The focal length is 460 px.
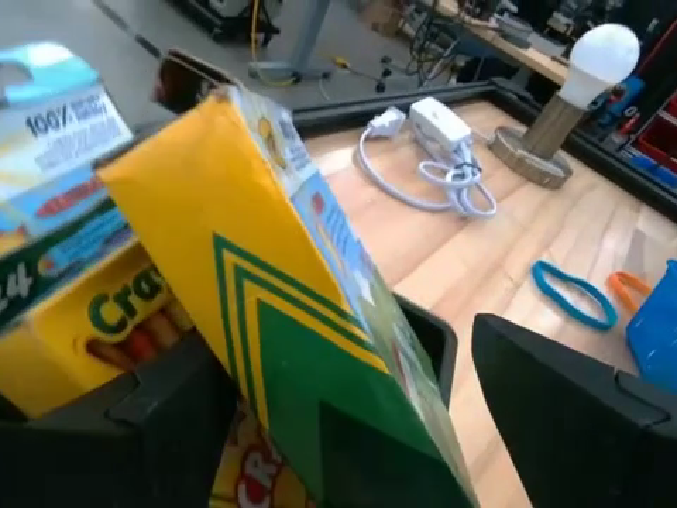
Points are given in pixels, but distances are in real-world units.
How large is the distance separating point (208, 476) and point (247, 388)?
2.0 centimetres

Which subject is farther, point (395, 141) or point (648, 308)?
point (395, 141)

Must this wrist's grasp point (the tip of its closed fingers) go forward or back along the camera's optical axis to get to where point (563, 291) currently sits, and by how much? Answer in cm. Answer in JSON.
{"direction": "forward", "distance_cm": 23.1}

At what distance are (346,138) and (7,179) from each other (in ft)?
0.973

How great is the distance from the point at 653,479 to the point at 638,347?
0.295m

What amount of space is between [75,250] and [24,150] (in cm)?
2.9

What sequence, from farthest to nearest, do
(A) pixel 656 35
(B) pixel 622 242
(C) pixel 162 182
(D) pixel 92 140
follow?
(A) pixel 656 35 → (B) pixel 622 242 → (D) pixel 92 140 → (C) pixel 162 182

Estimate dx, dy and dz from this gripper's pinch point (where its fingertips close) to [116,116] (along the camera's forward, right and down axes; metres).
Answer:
(0.030, -0.075, -0.063)

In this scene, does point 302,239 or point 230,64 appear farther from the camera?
point 230,64

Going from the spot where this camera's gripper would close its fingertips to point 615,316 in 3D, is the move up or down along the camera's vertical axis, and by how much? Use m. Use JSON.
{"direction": "down", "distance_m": 0.025}

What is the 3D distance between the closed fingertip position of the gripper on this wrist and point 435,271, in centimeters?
18.9

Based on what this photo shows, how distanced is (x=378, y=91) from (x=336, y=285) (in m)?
3.322

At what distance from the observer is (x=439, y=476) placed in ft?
0.262

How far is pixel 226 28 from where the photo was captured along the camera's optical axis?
2716 mm

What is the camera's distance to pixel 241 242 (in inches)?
2.89

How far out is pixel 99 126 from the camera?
0.133 meters

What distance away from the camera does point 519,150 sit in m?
0.499

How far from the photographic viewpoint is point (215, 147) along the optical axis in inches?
2.77

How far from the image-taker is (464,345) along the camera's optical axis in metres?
0.249

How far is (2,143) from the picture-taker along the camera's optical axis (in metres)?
0.110

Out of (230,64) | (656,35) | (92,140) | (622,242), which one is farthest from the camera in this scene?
(656,35)

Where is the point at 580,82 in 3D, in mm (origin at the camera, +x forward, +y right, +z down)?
(459, 238, -169)

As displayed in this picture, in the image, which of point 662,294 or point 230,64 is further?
point 230,64

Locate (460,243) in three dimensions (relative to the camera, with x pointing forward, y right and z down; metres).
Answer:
(0.330, 0.086, -0.007)

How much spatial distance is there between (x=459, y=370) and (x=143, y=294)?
0.582 ft

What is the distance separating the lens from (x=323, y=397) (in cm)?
7.9

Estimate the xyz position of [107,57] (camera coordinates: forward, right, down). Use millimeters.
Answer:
(2076, -1077, -917)
